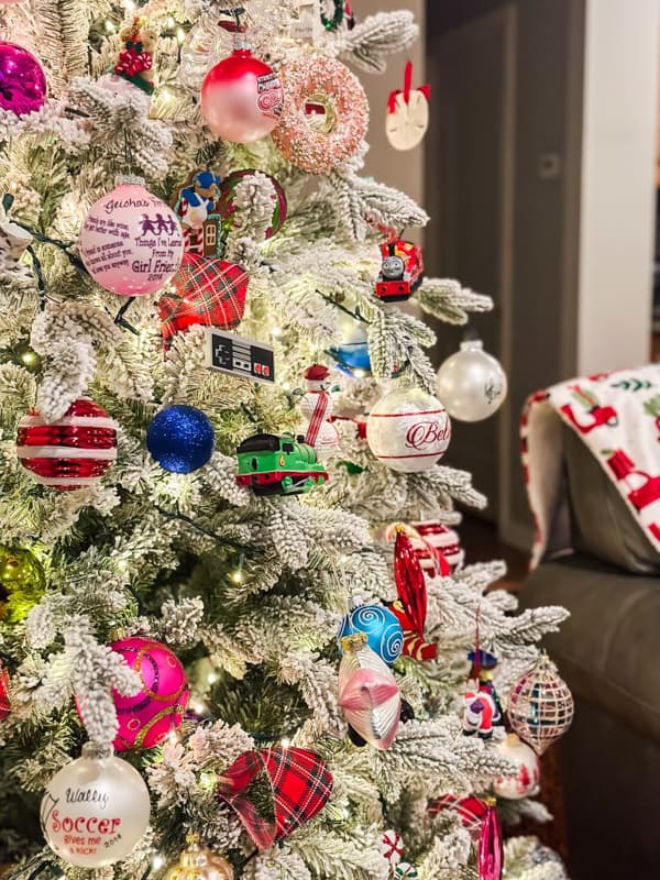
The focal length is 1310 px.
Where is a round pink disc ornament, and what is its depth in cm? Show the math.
Location: (131, 241)
Endpoints: (122, 182), (140, 295)
Size in pixels = sqrt((140 - 122)**2 + (295 - 182)**2) = 114 px
Actual size ~ 8.1 cm
Depth = focal length * actual size / size in pixels = 1310 * 8.1 / 114 = 93.1 cm
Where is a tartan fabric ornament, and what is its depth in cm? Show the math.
Location: (276, 791)
Endpoints: (230, 804), (331, 774)
Size in pixels = sqrt((331 - 230)**2 + (804 - 774)**2) = 105 px
Actual size ~ 8.1 cm
Depth = focal length * actual size / size in pixels = 1310 * 8.1 / 105 = 101.1 cm
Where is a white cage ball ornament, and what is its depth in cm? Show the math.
Location: (540, 705)
Endpoints: (538, 754), (543, 653)
Size in pixels = sqrt((543 - 538)**2 + (754 - 653)**2) = 101 px
Actual size ~ 8.8 cm
Depth = focal length * actual size / size in pixels = 1310 * 8.8 / 101 = 114.1 cm
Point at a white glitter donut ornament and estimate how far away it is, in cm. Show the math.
Location: (320, 113)
Endpoints: (319, 173), (321, 56)
Size in pixels = sqrt((321 - 319)**2 + (173 - 56)**2) = 117 px
Actual size ~ 9.5 cm
Depth = focal length * actual size / size in pixels = 1310 * 9.5 / 117 = 106.4 cm
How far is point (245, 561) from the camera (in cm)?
106.1
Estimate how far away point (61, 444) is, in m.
0.919
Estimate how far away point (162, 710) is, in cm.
96.5
